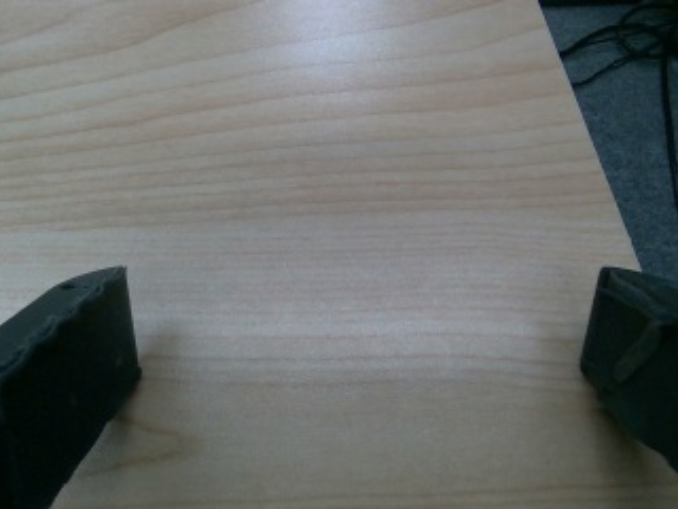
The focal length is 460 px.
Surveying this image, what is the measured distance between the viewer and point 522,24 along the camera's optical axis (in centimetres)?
14.8

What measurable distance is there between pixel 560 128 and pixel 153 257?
11.3 cm

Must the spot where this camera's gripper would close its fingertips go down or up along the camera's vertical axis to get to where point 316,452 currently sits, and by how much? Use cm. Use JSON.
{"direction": "down", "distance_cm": 3.2}

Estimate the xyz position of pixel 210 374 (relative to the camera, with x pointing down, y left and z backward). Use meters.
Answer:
(0.025, 0.027, -0.096)

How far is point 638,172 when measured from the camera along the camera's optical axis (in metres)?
1.058

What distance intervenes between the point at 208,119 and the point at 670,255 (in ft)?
3.628

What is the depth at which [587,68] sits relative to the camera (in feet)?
3.945

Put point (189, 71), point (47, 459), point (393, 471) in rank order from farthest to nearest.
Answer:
1. point (189, 71)
2. point (393, 471)
3. point (47, 459)

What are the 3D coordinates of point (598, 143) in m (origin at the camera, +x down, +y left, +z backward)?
(-0.259, -0.603, -1.093)

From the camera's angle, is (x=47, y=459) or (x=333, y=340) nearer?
(x=47, y=459)

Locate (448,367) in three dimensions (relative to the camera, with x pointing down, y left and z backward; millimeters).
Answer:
(24, -23, -98)

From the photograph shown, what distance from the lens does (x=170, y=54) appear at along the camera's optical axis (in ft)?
0.449

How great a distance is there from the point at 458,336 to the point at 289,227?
0.046 meters

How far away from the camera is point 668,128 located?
1121 mm

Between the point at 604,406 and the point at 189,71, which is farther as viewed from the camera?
the point at 189,71

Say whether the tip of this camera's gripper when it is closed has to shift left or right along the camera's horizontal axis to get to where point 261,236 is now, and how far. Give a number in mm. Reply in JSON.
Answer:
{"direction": "left", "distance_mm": 23}

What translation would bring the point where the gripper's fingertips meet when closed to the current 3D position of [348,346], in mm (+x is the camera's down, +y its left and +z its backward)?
(13, 2, 13)

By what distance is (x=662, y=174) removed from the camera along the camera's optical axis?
1059 mm

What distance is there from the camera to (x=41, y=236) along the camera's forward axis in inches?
4.24

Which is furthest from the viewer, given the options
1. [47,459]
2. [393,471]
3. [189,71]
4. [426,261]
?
[189,71]

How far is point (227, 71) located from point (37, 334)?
0.099 metres

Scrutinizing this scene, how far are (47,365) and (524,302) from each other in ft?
0.305

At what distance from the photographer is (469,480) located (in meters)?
0.089

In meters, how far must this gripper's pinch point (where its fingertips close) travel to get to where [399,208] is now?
0.021

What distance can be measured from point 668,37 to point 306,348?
1560 mm

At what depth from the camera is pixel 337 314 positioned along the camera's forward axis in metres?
0.103
